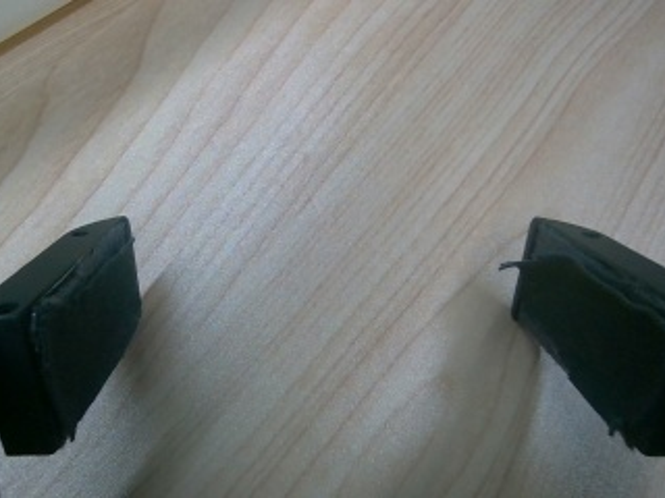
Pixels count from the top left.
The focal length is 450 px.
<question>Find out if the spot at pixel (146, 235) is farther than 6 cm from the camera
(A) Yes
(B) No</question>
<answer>A</answer>
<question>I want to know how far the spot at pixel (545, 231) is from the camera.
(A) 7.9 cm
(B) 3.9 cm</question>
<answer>A</answer>
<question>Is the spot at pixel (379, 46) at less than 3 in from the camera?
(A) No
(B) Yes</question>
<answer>A</answer>
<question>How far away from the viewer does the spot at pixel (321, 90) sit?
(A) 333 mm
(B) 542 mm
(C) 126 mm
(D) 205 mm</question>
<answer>C</answer>
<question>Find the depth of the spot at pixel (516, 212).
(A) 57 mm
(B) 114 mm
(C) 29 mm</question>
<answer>B</answer>
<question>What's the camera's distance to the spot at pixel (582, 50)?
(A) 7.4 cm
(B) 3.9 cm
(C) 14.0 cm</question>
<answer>C</answer>
